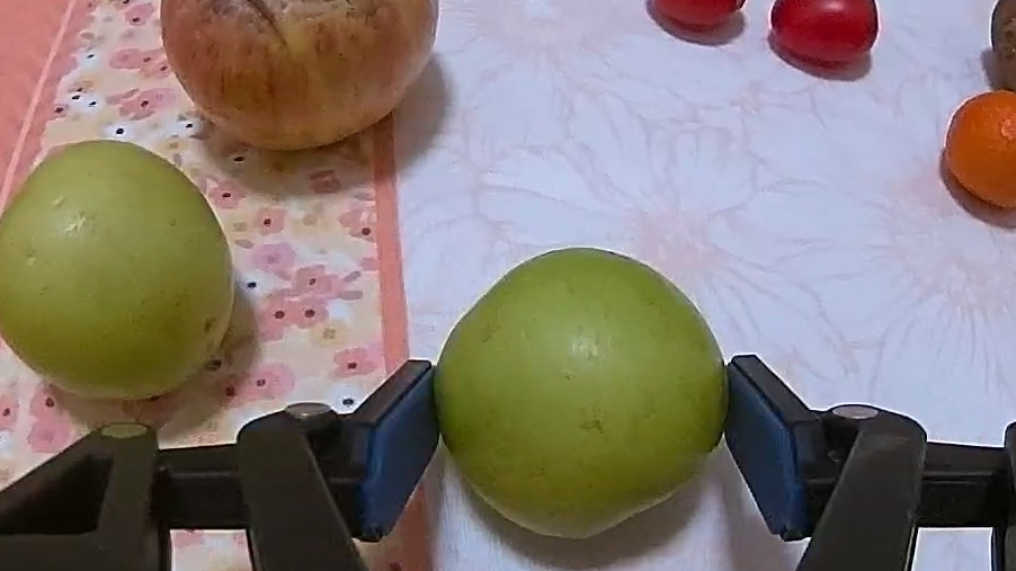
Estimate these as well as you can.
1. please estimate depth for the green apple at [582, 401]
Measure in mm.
~128 millimetres
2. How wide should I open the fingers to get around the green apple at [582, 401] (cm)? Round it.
~5 centimetres
